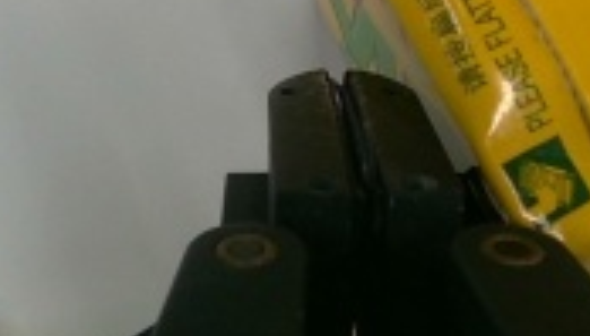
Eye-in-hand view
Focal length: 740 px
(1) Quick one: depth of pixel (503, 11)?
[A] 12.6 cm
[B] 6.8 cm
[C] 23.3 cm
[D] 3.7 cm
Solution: B
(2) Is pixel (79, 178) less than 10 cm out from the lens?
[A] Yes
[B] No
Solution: B
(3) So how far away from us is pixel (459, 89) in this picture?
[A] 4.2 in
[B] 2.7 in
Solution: B
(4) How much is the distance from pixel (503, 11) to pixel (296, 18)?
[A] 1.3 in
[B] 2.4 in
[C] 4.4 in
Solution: C
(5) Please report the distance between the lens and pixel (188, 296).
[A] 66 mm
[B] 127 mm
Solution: A
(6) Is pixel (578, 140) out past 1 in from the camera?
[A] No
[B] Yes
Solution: B
